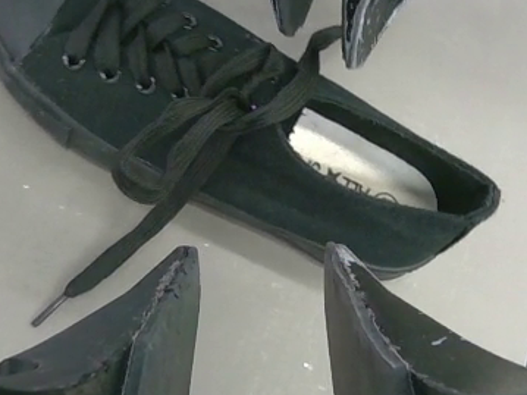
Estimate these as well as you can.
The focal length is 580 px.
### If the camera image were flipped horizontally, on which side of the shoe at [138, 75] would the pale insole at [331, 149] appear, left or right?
Left

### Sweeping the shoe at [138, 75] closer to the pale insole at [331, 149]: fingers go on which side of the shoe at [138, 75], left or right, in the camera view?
Left

